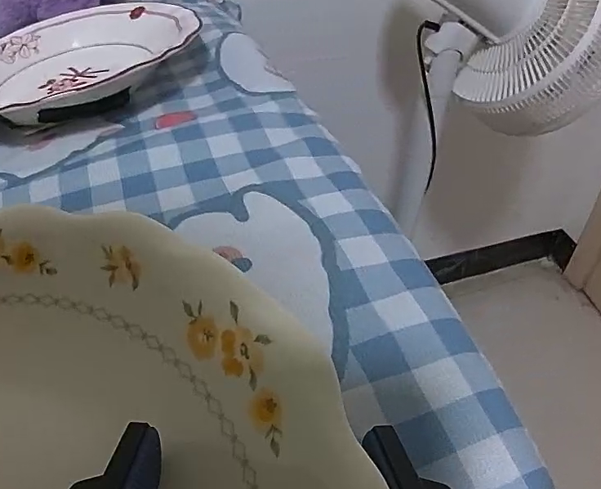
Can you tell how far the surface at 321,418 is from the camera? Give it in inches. roughly 3.9 inches
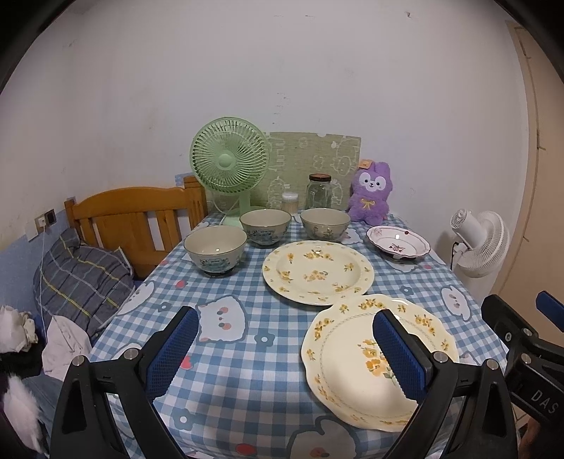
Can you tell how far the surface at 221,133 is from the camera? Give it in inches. roughly 18.5 inches
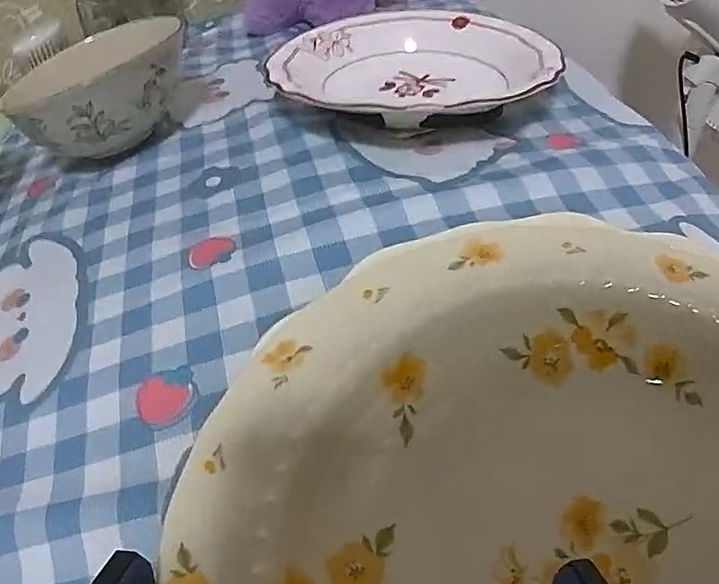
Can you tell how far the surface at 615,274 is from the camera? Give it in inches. roughly 6.1 inches
